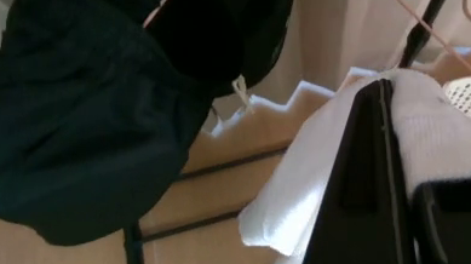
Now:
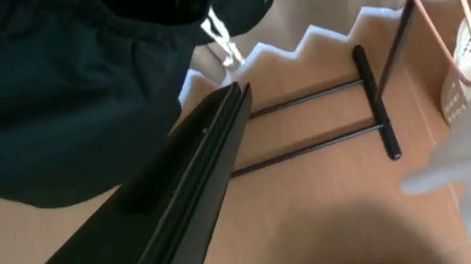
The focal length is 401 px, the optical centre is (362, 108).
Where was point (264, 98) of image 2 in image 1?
[252, 147]
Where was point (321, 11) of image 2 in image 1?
[313, 69]
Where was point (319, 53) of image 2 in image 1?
[308, 107]
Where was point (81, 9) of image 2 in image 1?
[149, 65]
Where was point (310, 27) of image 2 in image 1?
[301, 83]
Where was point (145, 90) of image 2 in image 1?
[179, 134]
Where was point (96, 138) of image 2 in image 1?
[133, 174]
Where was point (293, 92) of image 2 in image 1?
[281, 143]
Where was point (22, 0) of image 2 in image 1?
[111, 58]
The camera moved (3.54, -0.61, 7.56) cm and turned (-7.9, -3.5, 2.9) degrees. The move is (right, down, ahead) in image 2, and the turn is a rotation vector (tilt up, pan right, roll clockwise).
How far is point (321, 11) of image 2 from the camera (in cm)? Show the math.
Match in image 1: (313, 69)
Lens distortion: small
Without the rotation = (313, 69) rotated by (7.9, 3.5, -2.9) degrees = (334, 14)
Shift in x = 334 - 321 = 13 px
Pixels from centre = 334 - 362 = -28 px
Depth = (focal length * move right - pixels from centre * move ahead) / shift = (401 * 3.54 - (-28) * 7.56) / 13 = (1419.54 - (-211.68)) / 13 = 1631.22 / 13 = 125.5 cm
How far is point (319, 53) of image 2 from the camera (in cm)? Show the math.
Match in image 1: (308, 107)
Lens distortion: small
Without the rotation = (308, 107) rotated by (7.9, 3.5, -2.9) degrees = (331, 54)
Shift in x = 331 - 319 = 12 px
Pixels from centre = 331 - 362 = -31 px
Depth = (focal length * move right - pixels from centre * move ahead) / shift = (401 * 3.54 - (-31) * 7.56) / 12 = (1419.54 - (-234.36)) / 12 = 1653.9 / 12 = 137.8 cm
